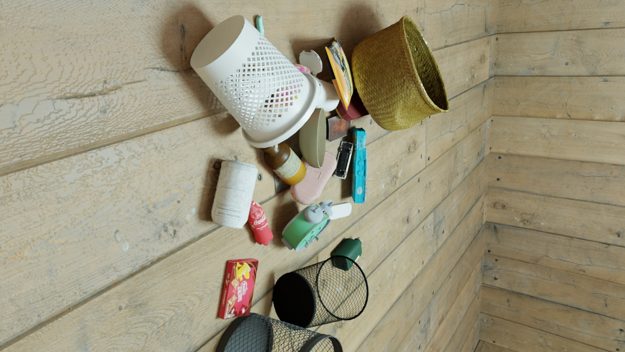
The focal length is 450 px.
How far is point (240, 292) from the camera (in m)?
1.036
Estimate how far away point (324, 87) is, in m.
1.104
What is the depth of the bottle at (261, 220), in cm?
105.2
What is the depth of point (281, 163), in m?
1.038
